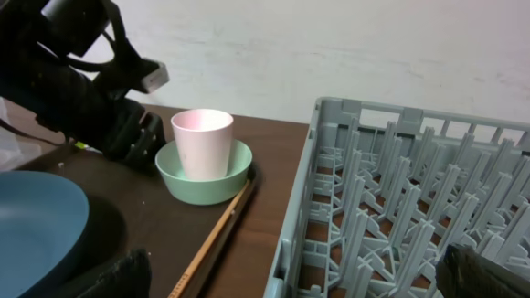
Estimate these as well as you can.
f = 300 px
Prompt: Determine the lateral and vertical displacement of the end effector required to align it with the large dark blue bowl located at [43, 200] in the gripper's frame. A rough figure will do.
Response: Move 27 cm left and 10 cm down.

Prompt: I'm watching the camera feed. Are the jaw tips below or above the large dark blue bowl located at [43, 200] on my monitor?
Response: The jaw tips appear below the large dark blue bowl located at [43, 200] in the picture.

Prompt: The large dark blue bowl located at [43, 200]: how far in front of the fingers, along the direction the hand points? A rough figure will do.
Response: Looks like 20 cm.

